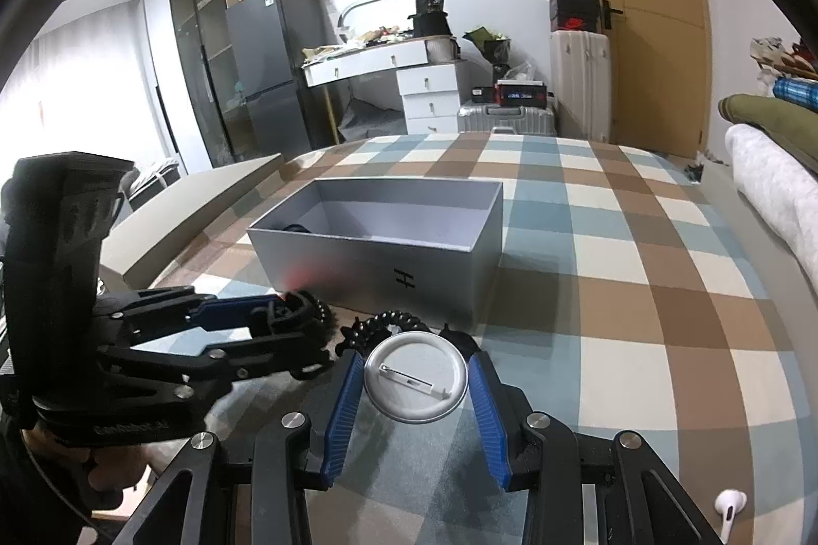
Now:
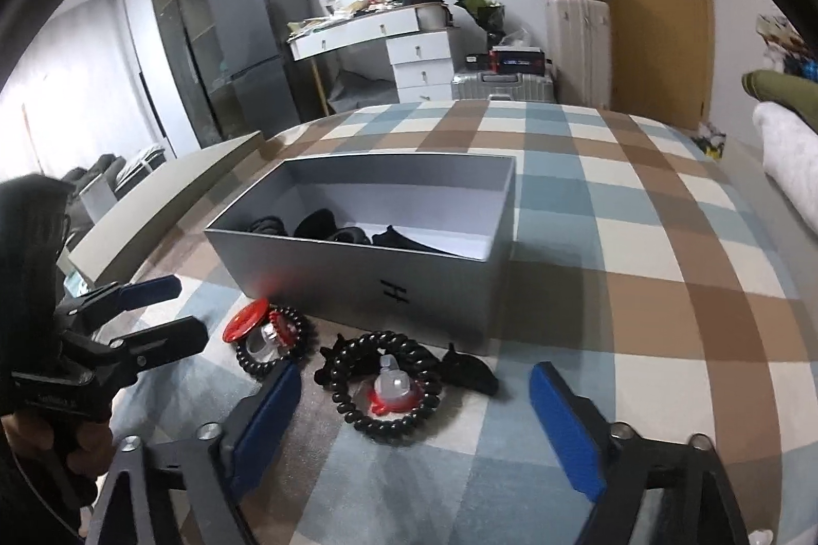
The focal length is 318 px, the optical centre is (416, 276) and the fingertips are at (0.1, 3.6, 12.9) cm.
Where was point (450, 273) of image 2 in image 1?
[447, 265]
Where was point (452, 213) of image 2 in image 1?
[450, 228]
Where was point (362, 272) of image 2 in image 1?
[380, 262]
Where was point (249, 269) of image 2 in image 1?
[283, 262]
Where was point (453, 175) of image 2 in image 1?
[452, 196]
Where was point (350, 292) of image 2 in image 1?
[369, 281]
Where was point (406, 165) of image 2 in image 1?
[414, 188]
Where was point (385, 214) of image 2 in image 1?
[395, 228]
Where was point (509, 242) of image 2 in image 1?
[497, 253]
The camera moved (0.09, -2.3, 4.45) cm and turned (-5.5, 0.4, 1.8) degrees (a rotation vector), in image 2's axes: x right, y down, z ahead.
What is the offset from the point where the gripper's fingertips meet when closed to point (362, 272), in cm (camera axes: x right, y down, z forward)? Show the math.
In image 1: (380, 262)
Lens distortion: small
With the camera's turn undone = (380, 262) rotated by (5.5, -0.4, -1.8) degrees = (377, 232)
Shift in y = 232 - 272 = -40 px
Pixels from centre = 232 - 276 = -44 px
Depth = (focal length * move down - pixels from centre * move ahead) / shift = (318 * (-2.3) - (-44) * 4.45) / (-40) = (-731.4 - (-195.8)) / (-40) = -535.6 / (-40) = 13.4 cm
Right of the camera = (x - centre x) * depth / focal length = (362 - 416) * 13.4 / 318 = -2.3 cm
Down from the camera = (y - centre y) * depth / focal length = (272 - 276) * 13.4 / 318 = -0.2 cm
From the fingertips = (right, down, depth) - fingertips = (-2.3, -0.2, 13.4) - (0.1, 3.6, 12.9) = (-2.4, -3.8, 0.5) cm
Between the fingers? no
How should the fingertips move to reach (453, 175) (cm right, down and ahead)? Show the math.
In image 1: (452, 196)
Lens distortion: too large to triangulate
Depth: about 19.6 cm
Right of the camera: about 2.3 cm
Down from the camera: about -6.5 cm
From the fingertips = (right, down, depth) - fingertips = (2.3, -6.5, 19.6) - (0.1, 3.6, 12.9) = (2.2, -10.1, 6.7) cm
Between the fingers? no
